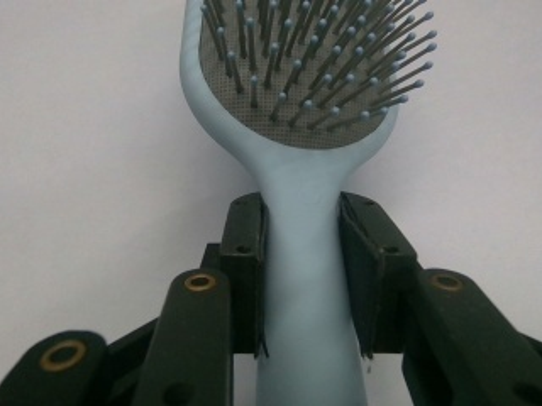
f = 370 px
In three-dimensional space, how far apart are the spot at pixel <148, 119> and the hairbrush at <304, 254>? A rough figure will do.

Best guess: 11cm.

Could you estimate how far the hairbrush at <304, 254> is from the camera? A rough figure will do.

About 9cm.

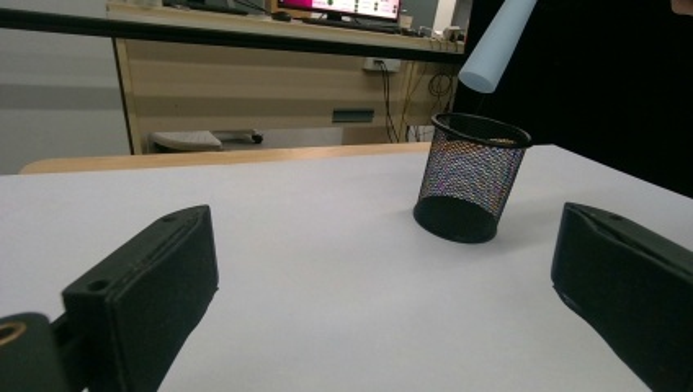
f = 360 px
In three-dimensional space, how far apart are the spot at pixel <245, 57> and the spot at pixel <515, 329>? A rough figure will do.

Best guess: 134cm.

Could you estimate how far the spot at pixel <316, 48> is from the camera? A rough figure will do.

About 111cm.

